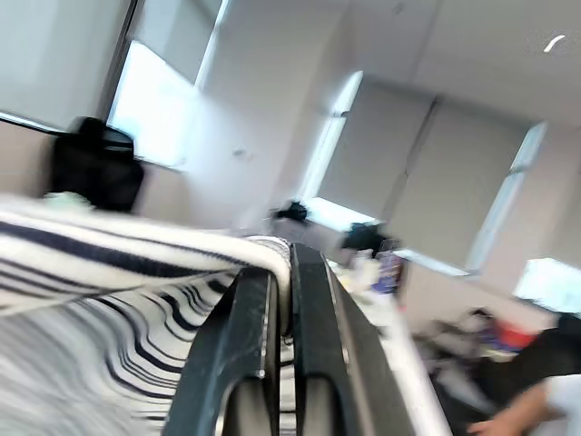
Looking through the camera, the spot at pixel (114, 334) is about 10.8 centimeters away.
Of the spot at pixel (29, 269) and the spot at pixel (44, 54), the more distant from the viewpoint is the spot at pixel (44, 54).
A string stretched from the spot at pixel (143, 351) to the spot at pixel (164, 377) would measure 1.6 centimeters.
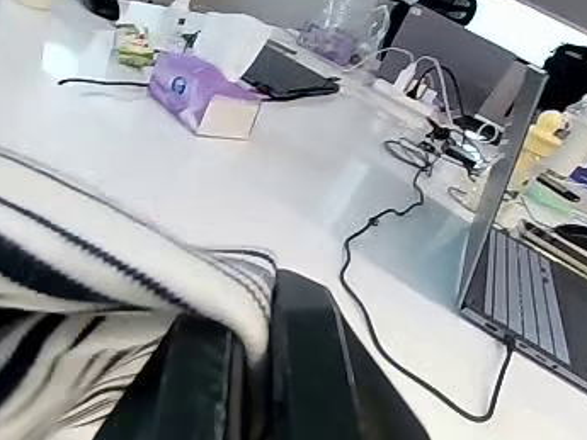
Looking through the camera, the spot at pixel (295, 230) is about 53.7 centimeters away.
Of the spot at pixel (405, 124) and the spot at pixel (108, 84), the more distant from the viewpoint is the spot at pixel (405, 124).
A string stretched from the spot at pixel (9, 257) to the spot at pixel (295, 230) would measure 47.2 centimeters.
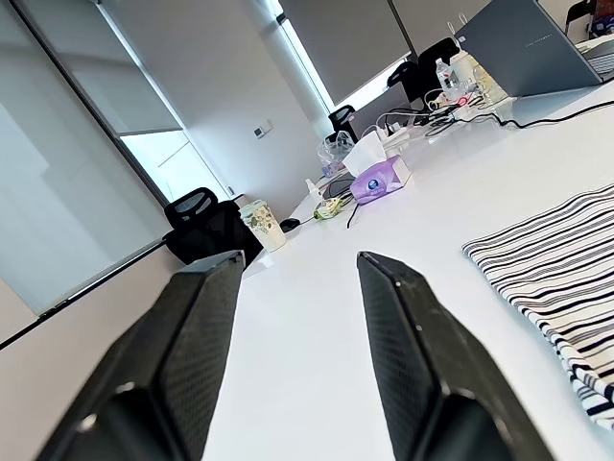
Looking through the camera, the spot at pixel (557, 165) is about 38.1 centimeters away.
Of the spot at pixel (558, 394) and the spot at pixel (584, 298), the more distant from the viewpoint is the spot at pixel (584, 298).
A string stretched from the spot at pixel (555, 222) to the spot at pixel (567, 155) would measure 16.8 centimeters.
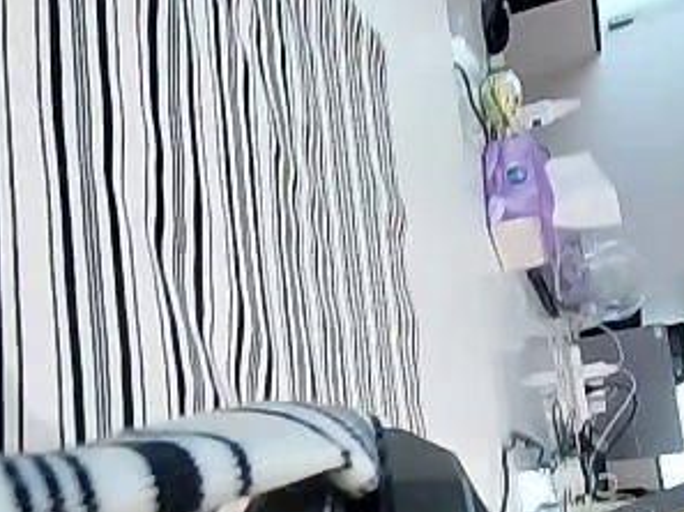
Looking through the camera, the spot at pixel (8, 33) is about 20.3 centimeters away.
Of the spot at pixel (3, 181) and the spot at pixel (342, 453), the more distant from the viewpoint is the spot at pixel (3, 181).
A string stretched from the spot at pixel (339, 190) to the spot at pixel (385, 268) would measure 7.3 centimeters.
